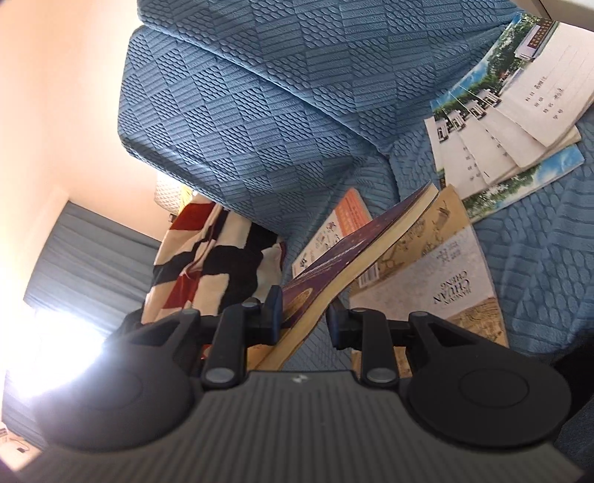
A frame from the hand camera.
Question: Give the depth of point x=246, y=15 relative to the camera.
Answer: It's about 29.7 cm away.

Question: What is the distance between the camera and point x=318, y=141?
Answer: Somewhere near 46.9 cm.

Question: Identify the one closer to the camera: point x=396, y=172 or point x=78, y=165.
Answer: Point x=396, y=172 is nearer.

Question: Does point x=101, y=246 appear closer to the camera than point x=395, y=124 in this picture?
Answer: no

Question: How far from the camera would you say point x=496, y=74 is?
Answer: Its depth is about 23.3 cm.

